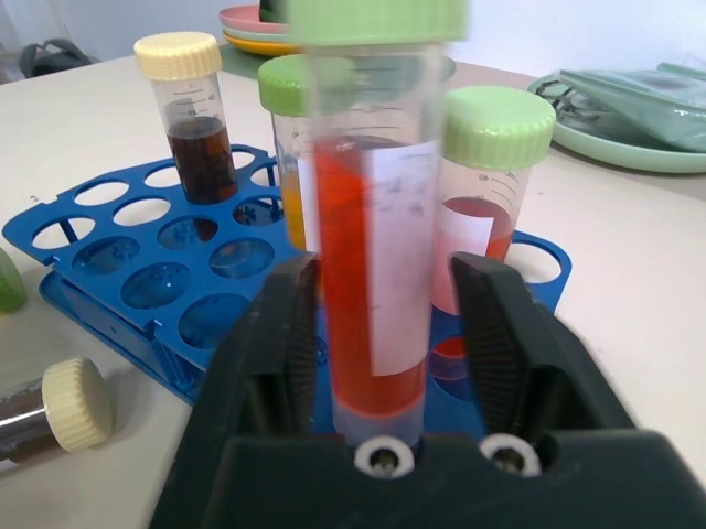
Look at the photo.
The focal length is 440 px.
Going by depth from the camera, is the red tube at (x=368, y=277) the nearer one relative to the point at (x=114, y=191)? Yes
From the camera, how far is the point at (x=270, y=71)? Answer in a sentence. Relative to the camera, the point at (x=270, y=71) sits at a depth of 14.9 cm.
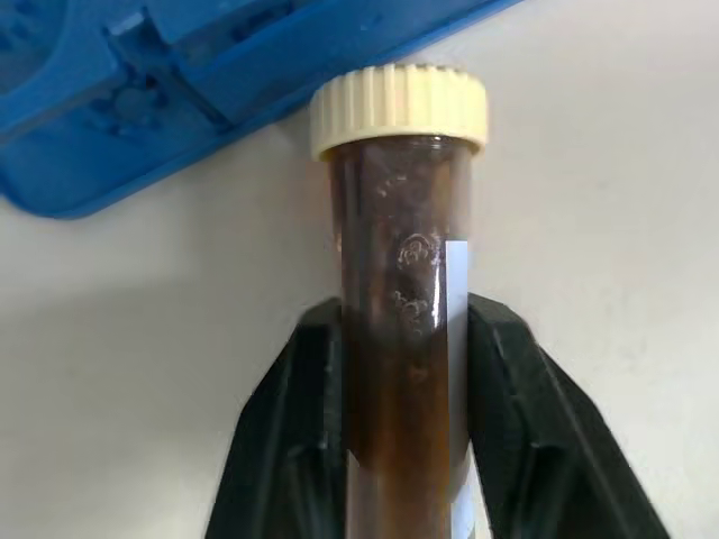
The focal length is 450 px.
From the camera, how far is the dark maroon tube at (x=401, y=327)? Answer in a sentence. Relative to the camera, the dark maroon tube at (x=401, y=327) sits at a depth of 7.7 cm.
